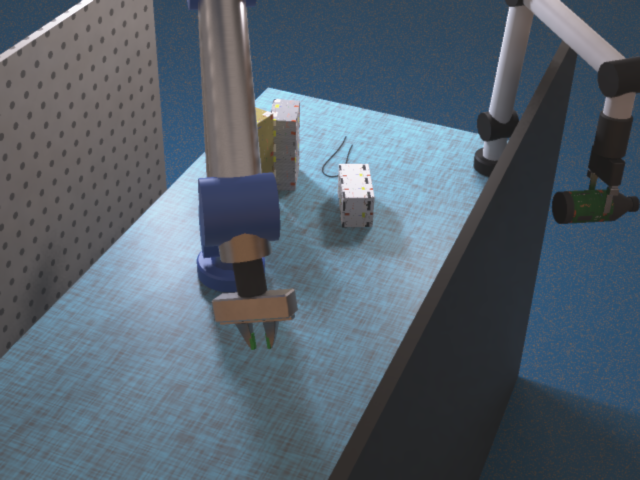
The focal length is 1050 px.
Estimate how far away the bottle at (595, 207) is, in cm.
196.5
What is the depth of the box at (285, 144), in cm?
224.0
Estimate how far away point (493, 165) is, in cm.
229.8
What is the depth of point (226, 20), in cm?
161.4
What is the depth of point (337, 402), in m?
1.742
